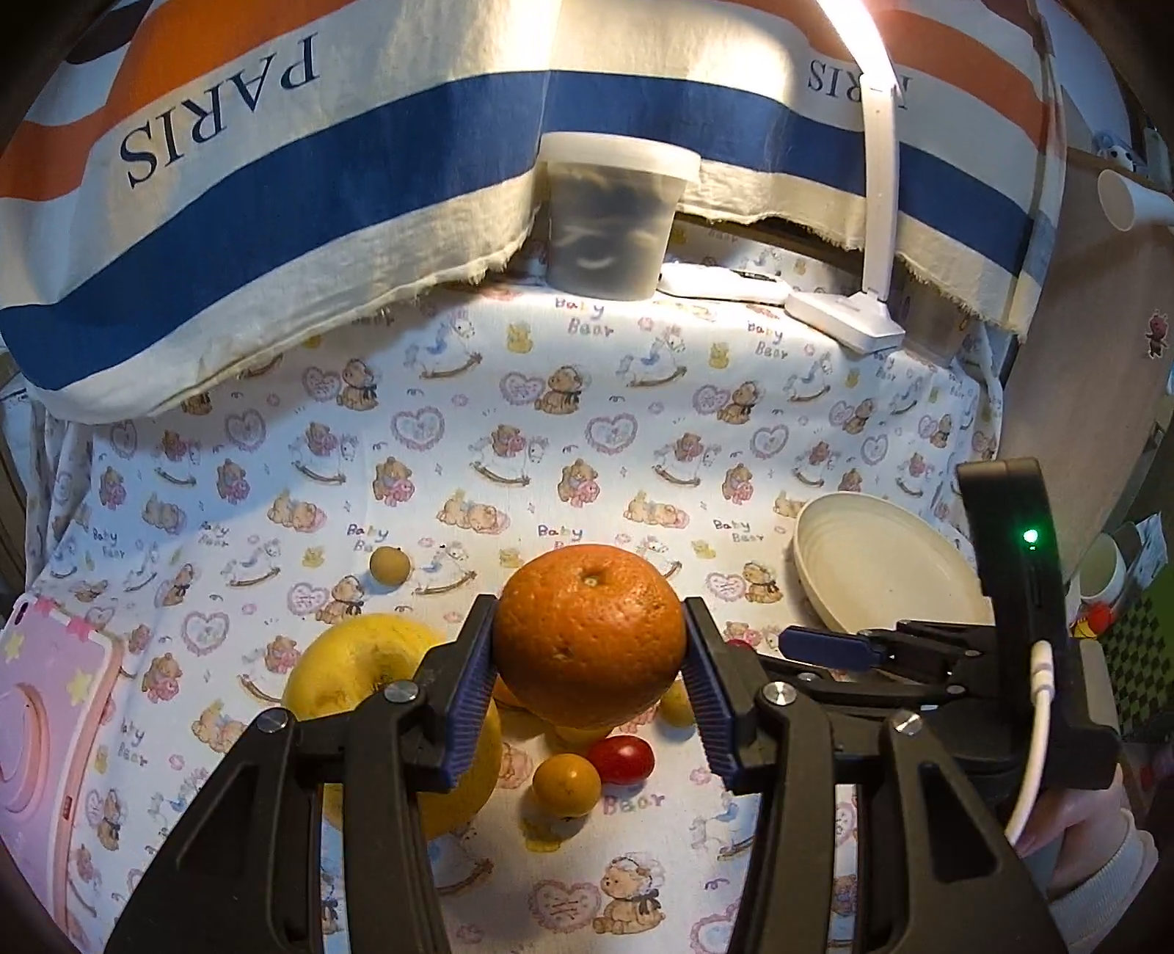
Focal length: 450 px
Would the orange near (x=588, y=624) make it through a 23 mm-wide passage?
No

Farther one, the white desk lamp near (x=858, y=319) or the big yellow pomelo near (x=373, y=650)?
It would be the white desk lamp.

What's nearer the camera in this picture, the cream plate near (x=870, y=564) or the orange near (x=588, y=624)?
It looks like the orange is nearer.

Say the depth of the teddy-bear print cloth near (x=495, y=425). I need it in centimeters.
Estimated at 29.4 cm.

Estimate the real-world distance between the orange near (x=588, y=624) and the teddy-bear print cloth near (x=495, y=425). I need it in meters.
It's about 0.221 m.

